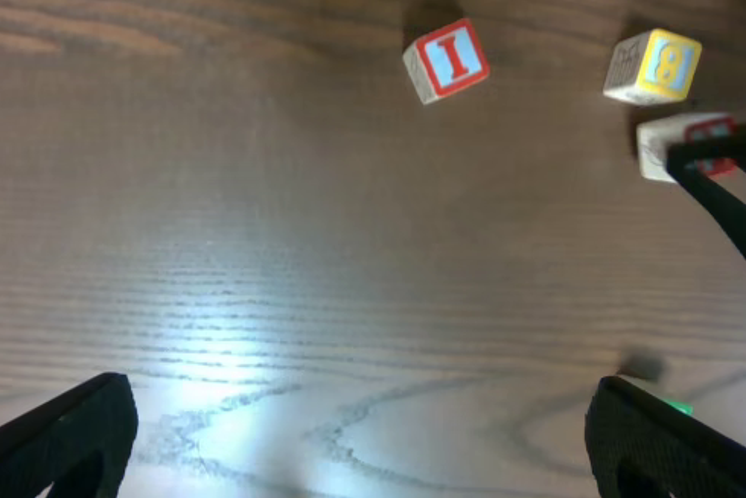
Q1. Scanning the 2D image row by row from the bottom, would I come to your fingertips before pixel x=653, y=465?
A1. no

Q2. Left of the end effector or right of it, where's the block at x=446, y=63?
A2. right

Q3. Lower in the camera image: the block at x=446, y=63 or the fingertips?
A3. the fingertips

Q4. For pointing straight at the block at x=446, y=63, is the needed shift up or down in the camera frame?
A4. up

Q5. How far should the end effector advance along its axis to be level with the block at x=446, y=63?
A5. around 17.8 cm

